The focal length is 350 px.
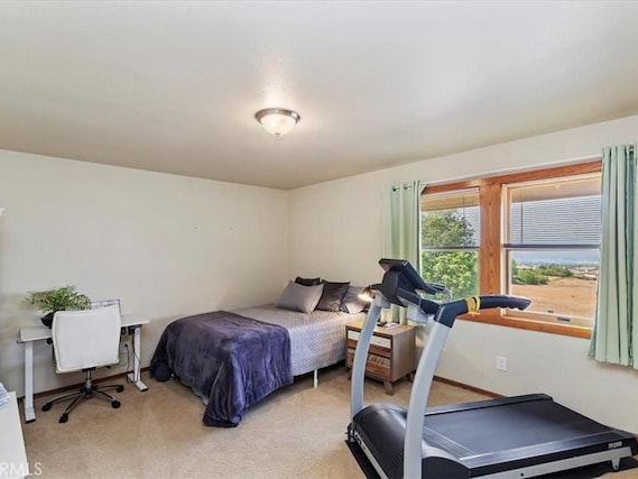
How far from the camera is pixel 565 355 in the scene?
9.50ft

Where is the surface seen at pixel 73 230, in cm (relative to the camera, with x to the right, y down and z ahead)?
(-254, -9, 354)

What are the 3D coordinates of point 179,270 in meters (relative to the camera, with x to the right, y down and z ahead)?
(-1.74, 0.39, 4.30)

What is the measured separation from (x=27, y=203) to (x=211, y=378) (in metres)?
2.44

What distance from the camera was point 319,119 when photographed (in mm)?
2549

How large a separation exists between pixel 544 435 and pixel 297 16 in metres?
2.82

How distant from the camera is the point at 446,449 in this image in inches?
84.0

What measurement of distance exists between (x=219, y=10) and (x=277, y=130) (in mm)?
1069

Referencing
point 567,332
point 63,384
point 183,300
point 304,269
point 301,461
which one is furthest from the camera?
point 304,269

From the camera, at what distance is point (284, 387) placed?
352 cm

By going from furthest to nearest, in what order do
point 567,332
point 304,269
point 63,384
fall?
1. point 304,269
2. point 63,384
3. point 567,332

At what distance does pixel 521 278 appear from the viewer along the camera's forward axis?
324 centimetres

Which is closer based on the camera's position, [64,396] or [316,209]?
[64,396]

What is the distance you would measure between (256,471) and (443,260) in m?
2.63

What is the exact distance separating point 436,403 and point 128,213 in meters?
3.76

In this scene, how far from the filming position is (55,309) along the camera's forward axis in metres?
3.09

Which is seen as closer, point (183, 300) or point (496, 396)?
point (496, 396)

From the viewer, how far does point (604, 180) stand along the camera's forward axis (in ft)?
8.73

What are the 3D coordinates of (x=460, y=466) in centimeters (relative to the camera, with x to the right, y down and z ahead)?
(80, 128, 199)

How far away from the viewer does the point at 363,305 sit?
4204 mm

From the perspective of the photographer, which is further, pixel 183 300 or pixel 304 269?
pixel 304 269

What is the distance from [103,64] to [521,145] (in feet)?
10.6

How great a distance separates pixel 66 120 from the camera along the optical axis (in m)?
2.50
